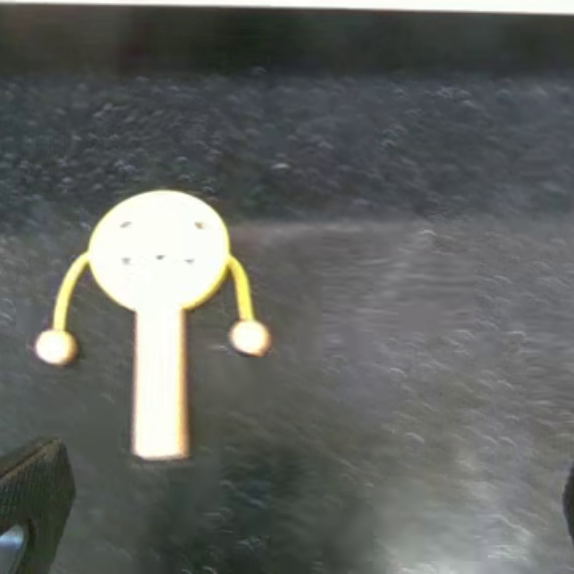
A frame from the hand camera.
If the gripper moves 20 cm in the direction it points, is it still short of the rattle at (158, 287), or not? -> No.
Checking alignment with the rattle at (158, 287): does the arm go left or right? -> left
